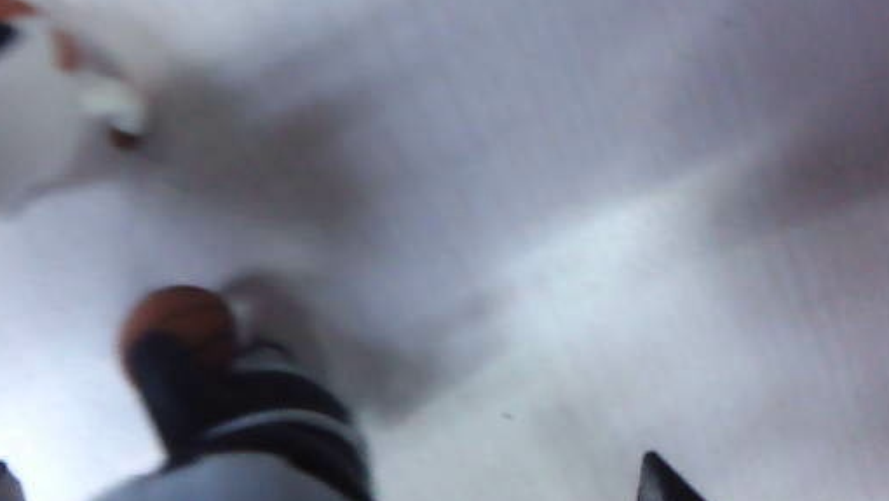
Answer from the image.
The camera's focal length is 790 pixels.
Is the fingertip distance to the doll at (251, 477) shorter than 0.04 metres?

Yes

